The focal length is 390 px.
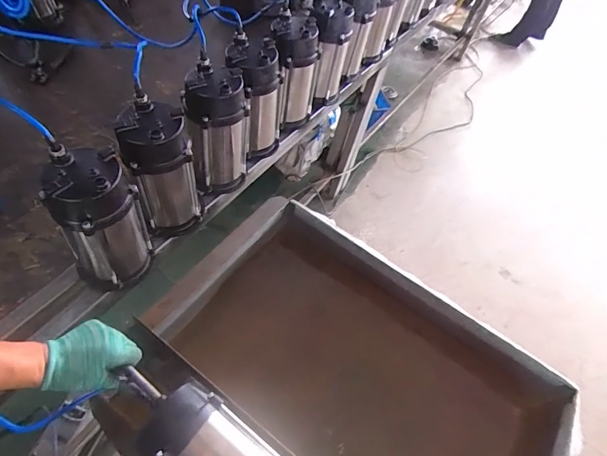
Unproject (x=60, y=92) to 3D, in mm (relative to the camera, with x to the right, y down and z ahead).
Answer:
(-633, -351, 992)

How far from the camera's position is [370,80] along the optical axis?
141.7 cm

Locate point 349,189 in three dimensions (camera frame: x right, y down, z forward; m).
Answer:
(0.235, -0.199, 2.015)

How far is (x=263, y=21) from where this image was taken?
1.056 m

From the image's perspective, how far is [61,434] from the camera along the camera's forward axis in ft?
3.507

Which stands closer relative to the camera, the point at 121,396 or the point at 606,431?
the point at 121,396

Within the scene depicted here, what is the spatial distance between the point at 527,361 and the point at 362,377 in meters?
0.332

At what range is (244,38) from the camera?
2.626 ft

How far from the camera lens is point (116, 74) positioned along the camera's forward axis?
3.632ft

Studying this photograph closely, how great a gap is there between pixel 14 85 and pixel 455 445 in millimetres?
1359

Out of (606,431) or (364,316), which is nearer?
(364,316)

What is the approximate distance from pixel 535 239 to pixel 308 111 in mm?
1548

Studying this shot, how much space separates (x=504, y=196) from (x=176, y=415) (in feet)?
6.939

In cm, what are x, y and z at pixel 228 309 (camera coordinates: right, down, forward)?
(-16.8, 18.4, 87.1)

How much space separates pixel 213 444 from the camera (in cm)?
50.8

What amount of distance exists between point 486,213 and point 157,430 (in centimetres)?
196.2

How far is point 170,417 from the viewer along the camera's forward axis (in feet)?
1.686

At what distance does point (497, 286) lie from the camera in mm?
1768

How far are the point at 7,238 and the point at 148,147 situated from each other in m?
0.374

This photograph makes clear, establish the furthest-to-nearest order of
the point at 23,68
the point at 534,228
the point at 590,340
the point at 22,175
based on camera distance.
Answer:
the point at 534,228, the point at 590,340, the point at 23,68, the point at 22,175

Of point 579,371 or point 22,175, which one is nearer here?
point 22,175

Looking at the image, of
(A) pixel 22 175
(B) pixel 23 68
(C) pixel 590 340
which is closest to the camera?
(A) pixel 22 175

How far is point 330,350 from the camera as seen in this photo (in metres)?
0.905
